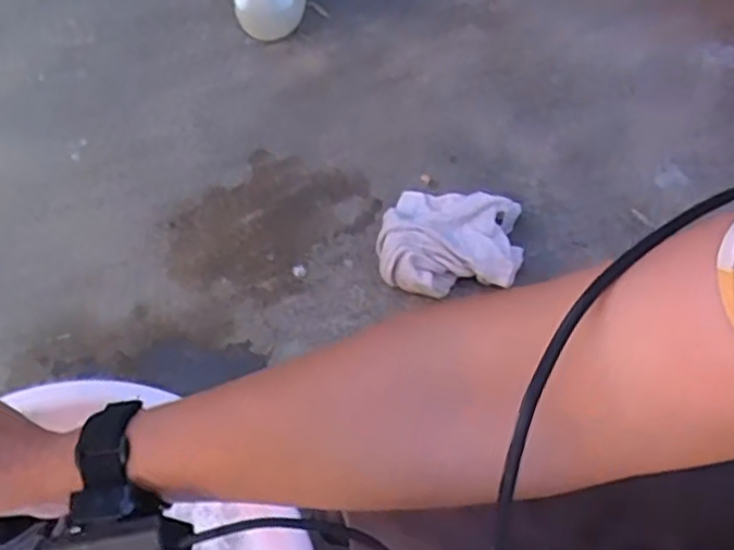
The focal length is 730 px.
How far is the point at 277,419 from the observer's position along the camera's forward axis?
1.149 feet

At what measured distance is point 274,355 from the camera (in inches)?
36.96

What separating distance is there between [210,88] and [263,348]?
0.456m

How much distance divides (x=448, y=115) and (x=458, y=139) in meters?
0.048

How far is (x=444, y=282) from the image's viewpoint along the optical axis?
0.965m

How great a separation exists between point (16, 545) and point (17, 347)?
51.5 cm

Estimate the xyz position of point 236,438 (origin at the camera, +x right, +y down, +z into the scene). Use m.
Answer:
(-0.064, 0.081, 0.357)

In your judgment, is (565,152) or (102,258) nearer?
(102,258)

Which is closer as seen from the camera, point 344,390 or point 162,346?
point 344,390

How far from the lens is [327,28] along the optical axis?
1222 millimetres

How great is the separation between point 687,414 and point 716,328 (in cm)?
3.7

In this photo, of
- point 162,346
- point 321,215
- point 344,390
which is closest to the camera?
point 344,390

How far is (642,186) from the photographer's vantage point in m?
1.167

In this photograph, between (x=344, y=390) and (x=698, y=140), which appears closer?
(x=344, y=390)

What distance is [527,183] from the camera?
3.627 ft

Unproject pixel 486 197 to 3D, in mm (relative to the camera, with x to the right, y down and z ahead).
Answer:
(163, -106, 1005)

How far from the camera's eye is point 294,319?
96.4 cm

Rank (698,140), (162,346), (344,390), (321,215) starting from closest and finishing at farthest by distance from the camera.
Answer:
1. (344,390)
2. (162,346)
3. (321,215)
4. (698,140)

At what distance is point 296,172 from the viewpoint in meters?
1.074

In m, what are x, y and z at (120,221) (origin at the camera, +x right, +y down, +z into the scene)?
(-0.356, -0.078, 1.035)

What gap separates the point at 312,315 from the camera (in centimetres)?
96.7

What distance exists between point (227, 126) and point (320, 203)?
194 mm

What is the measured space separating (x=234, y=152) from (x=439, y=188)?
0.310 m
